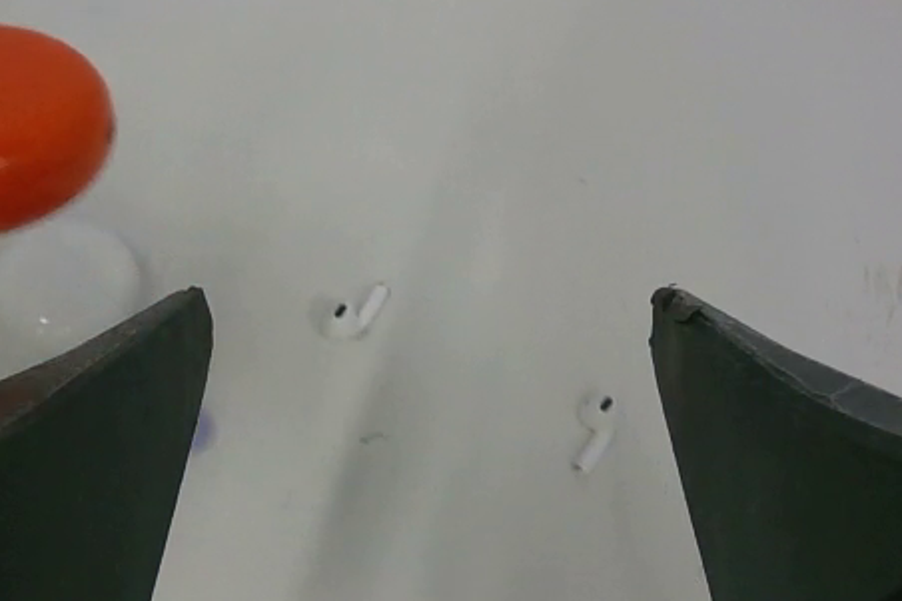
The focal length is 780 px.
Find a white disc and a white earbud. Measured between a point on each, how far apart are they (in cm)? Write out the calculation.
White disc: at (68, 278), depth ≈ 28.8 cm
White earbud: at (595, 414), depth ≈ 30.9 cm
Difference across the image ≈ 20.7 cm
Depth difference = 30.9 - 28.8 = 2.1 cm
Total distance = sqrt(difference across the image^2 + depth difference^2) = sqrt(20.7^2 + 2.1^2) = 20.8 cm
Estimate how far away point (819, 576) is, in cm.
8.5
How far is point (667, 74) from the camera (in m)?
0.42
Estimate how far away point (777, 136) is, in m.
0.41
